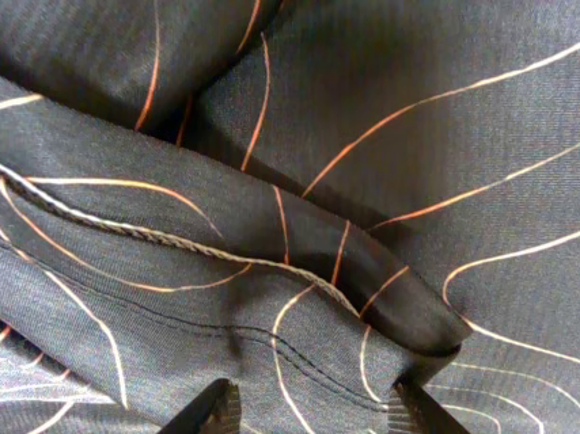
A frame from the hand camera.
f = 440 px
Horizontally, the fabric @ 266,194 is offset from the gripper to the left.
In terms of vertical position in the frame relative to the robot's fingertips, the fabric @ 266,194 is further up.
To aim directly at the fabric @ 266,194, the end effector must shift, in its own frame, up.
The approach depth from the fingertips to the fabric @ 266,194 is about 0.02 metres.
